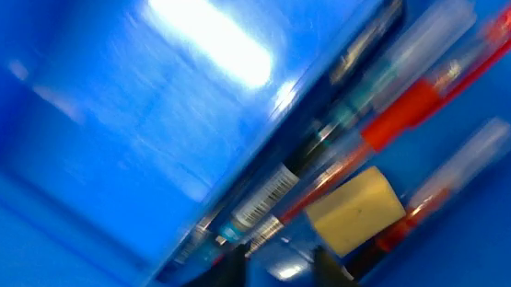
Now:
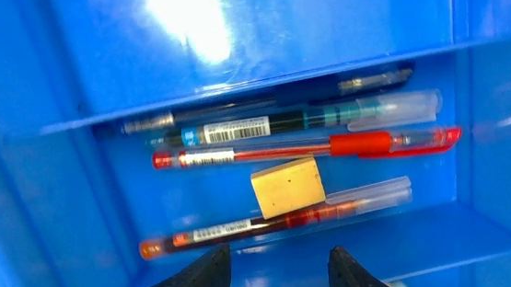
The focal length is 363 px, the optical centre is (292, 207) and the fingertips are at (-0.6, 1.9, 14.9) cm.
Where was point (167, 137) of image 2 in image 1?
[215, 246]
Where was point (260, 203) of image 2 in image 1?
[333, 247]
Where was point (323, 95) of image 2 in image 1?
[324, 100]
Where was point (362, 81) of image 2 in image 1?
[353, 54]
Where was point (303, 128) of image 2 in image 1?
[327, 148]
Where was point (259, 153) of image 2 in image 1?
[301, 203]
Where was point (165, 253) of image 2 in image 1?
out of view
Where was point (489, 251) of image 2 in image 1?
out of view
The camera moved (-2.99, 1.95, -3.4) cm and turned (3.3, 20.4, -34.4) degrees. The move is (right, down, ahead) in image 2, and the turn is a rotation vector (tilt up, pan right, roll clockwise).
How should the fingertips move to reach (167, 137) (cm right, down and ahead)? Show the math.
Same point in image 1: (215, 246)
Lens distortion: small
Corrected for the turn = (215, 246) rotated by (-3.3, -20.4, 34.4) degrees = (52, 173)
Disparity in x = 52 - 167 = -115 px
Pixels from centre = 52 - 292 = -240 px
Depth = (focal length * move right - pixels from centre * move ahead) / disparity = (363 * (-2.99) - (-240) * (-3.4)) / (-115) = (-1085.37 - 816) / (-115) = -1901.37 / (-115) = 16.5 cm
Right of the camera = (x - centre x) * depth / focal length = (167 - 292) * 16.5 / 363 = -5.7 cm
Down from the camera = (y - centre y) * depth / focal length = (137 - 207) * 16.5 / 363 = -3.2 cm
From the fingertips = (right, down, depth) - fingertips = (-5.7, -3.2, 16.5) - (-0.6, 1.9, 14.9) = (-5.1, -5.1, 1.6) cm
Between the fingers? no
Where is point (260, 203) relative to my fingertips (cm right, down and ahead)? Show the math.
Same point in image 1: (333, 247)
Lens distortion: small
Corrected for the turn = (333, 247) rotated by (-3.3, -20.4, 34.4) degrees = (171, 247)
Disparity in x = 171 - 260 = -89 px
Pixels from centre = 171 - 292 = -121 px
Depth = (focal length * move right - pixels from centre * move ahead) / disparity = (363 * (-2.99) - (-121) * (-3.4)) / (-89) = (-1085.37 - 411.4) / (-89) = -1496.77 / (-89) = 16.8 cm
Right of the camera = (x - centre x) * depth / focal length = (260 - 292) * 16.8 / 363 = -1.5 cm
Down from the camera = (y - centre y) * depth / focal length = (203 - 207) * 16.8 / 363 = -0.2 cm
From the fingertips = (right, down, depth) - fingertips = (-1.5, -0.2, 16.8) - (-0.6, 1.9, 14.9) = (-0.9, -2.1, 1.9) cm
Between the fingers? no
